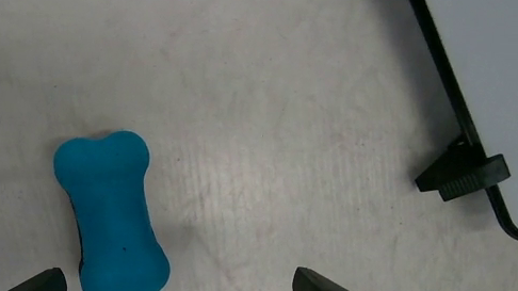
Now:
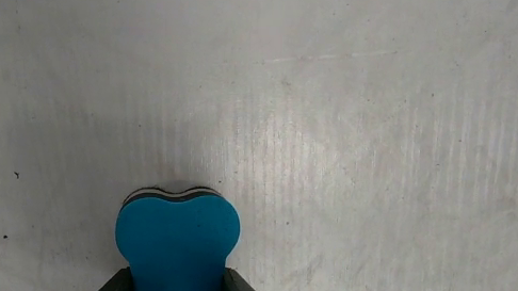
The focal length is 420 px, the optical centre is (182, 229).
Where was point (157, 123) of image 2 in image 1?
[68, 84]
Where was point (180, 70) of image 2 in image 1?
[83, 44]
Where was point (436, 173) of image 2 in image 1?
[283, 116]
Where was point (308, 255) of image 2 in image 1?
[198, 185]
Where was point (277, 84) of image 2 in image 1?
[157, 53]
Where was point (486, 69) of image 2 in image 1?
[303, 41]
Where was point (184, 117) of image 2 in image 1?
[90, 79]
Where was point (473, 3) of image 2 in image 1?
out of view
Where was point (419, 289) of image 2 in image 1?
[287, 208]
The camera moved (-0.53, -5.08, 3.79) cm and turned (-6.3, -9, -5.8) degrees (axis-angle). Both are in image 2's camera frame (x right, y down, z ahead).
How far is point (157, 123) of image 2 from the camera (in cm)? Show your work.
Match in image 1: (68, 84)
Lens distortion: small
With the camera's turn undone = (68, 84) rotated by (6.3, 9, 5.8) degrees = (151, 27)
Parallax in y = 27 - 123 = -96 px
Pixels from centre = 27 - 229 = -202 px
Depth = (focal length × move down - pixels from centre × move ahead) / parallax = (420 × (-5.08) - (-202) × 3.79) / (-96) = (-2133.6 - (-765.58)) / (-96) = -1368.02 / (-96) = 14.3 cm
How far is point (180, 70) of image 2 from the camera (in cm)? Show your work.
Match in image 1: (83, 44)
Lens distortion: small
With the camera's turn undone = (83, 44) rotated by (6.3, 9, 5.8) degrees = (169, -16)
Parallax in y = -16 - 70 = -86 px
Pixels from centre = -16 - 229 = -245 px
Depth = (focal length × move down - pixels from centre × move ahead) / parallax = (420 × (-5.08) - (-245) × 3.79) / (-86) = (-2133.6 - (-928.55)) / (-86) = -1205.05 / (-86) = 14.0 cm
